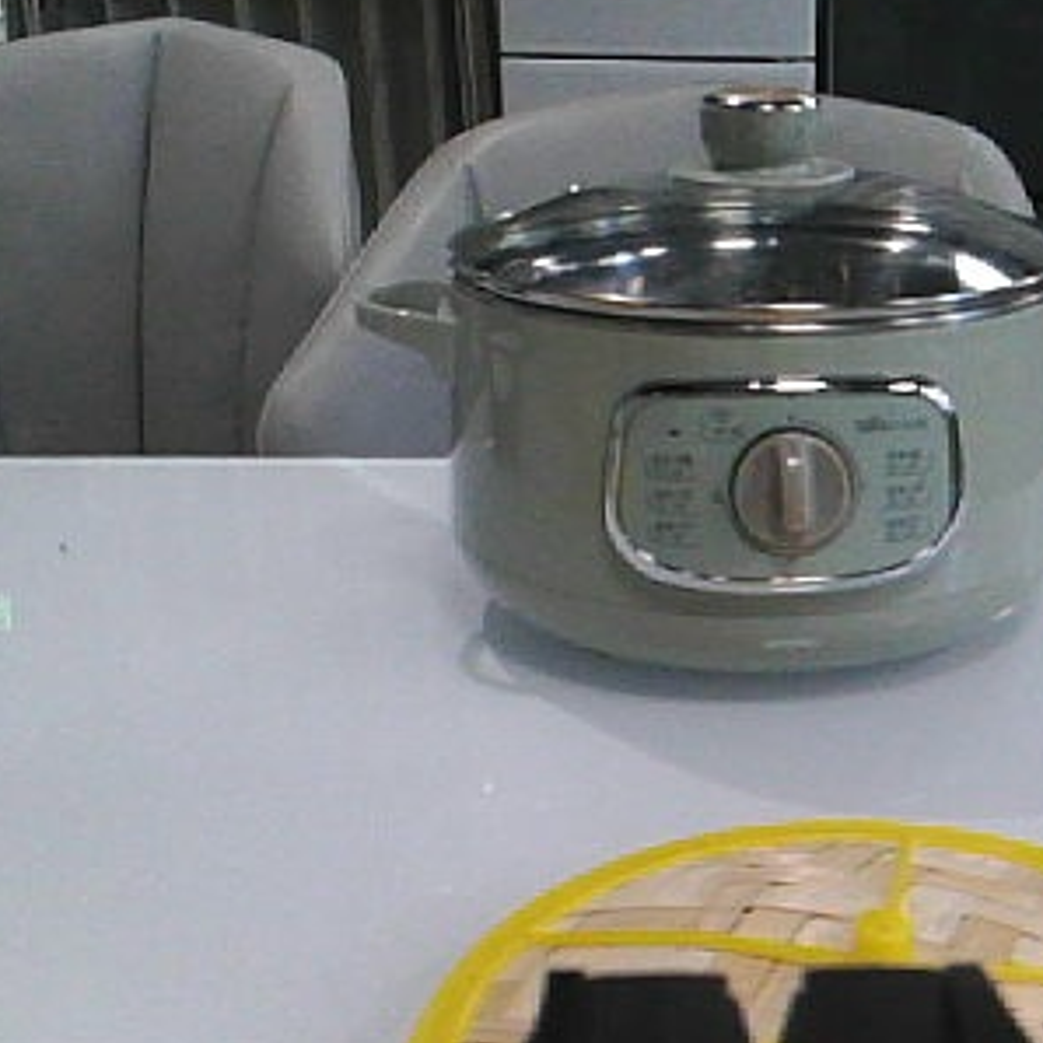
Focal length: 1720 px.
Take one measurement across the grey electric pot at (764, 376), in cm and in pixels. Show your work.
True size: about 20.6 cm
Edge pixels: (590, 646), (852, 171)
Size in pixels = sqrt((852 - 590)^2 + (646 - 171)^2) = 542 px
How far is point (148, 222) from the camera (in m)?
1.461
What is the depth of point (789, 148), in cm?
63.7
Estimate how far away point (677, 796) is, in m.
0.551
